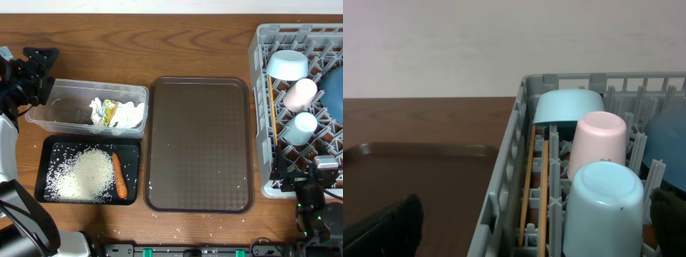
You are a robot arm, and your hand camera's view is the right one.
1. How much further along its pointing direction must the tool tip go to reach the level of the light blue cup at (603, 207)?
Moving straight along its axis, the tool tip reaches the level of the light blue cup at (603, 207) after 62 millimeters.
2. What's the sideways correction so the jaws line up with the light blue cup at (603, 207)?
The sideways correction needed to align the end effector with the light blue cup at (603, 207) is 53 millimeters to the right.
